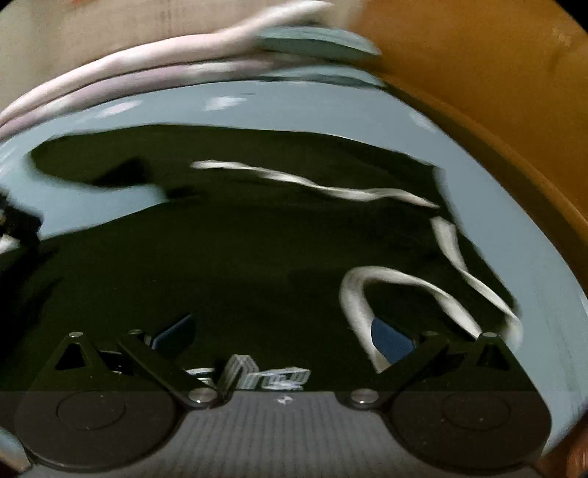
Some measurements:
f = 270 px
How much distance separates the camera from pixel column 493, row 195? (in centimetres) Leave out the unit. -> 33.9
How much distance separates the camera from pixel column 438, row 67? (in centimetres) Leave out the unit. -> 51.2
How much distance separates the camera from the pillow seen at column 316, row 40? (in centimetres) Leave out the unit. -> 72.6
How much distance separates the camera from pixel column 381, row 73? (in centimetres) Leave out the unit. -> 83.7
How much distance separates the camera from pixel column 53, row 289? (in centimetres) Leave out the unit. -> 19.3
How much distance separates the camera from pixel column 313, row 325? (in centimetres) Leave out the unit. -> 17.7
